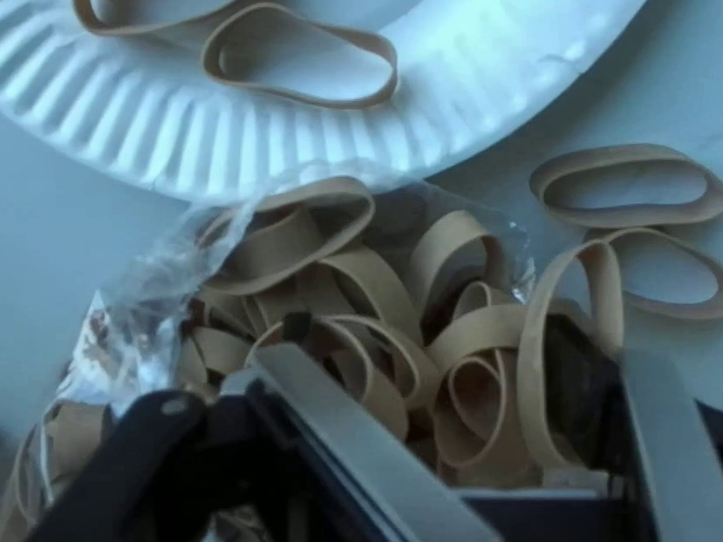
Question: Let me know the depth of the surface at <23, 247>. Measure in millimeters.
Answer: Estimated at 222mm.

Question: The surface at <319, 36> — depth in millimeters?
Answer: Its depth is about 184mm.

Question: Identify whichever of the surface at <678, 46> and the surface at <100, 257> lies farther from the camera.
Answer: The farther one is the surface at <100, 257>.

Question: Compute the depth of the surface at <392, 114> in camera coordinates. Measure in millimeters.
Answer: About 188mm from the camera.

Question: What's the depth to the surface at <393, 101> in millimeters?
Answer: 188mm.

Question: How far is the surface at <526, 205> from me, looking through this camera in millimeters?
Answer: 214mm from the camera.

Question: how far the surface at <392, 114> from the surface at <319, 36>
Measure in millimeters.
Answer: I get 31mm.

